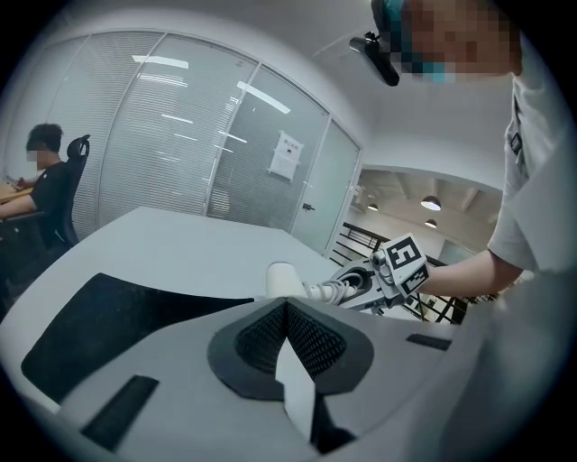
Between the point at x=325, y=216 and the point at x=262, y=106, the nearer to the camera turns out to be the point at x=262, y=106.
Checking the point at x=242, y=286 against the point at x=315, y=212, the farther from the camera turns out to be the point at x=315, y=212.
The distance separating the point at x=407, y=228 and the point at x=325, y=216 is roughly 9.2 ft.
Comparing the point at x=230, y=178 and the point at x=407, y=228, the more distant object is the point at x=407, y=228.
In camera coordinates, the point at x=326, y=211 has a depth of 6.9 ft.
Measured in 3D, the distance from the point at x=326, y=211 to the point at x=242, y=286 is 6.5 ft.
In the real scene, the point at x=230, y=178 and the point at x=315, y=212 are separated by 4.1 ft, point to point.
